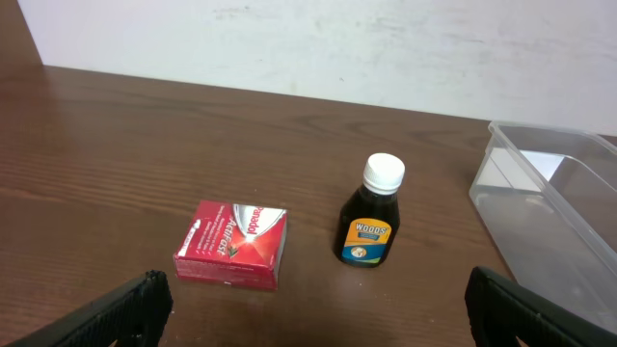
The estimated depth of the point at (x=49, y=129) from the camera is 435 mm.
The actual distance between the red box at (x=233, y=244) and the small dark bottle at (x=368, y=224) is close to 116 mm.
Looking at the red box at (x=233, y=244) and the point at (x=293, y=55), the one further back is the point at (x=293, y=55).
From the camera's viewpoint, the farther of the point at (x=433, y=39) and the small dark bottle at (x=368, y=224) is the point at (x=433, y=39).
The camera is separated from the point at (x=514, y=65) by 542 mm.
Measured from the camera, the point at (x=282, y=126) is 506 mm away.
